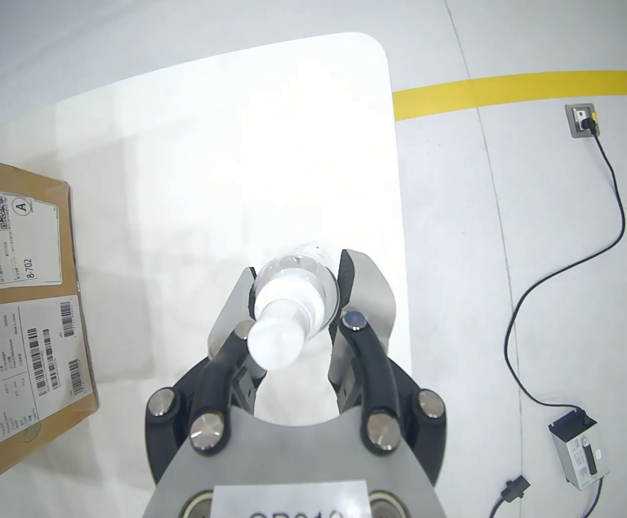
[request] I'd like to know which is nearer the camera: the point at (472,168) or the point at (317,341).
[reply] the point at (317,341)
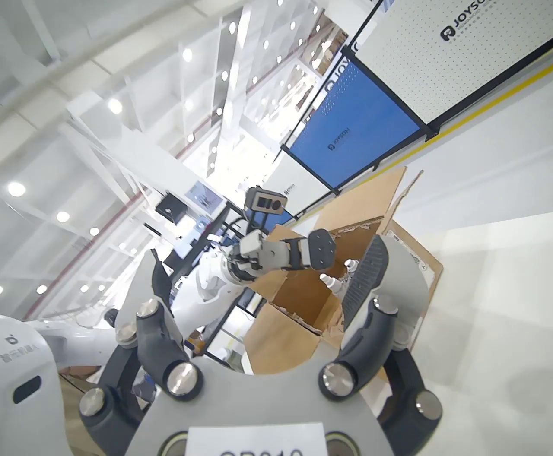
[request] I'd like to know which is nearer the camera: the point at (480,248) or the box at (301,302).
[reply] the point at (480,248)
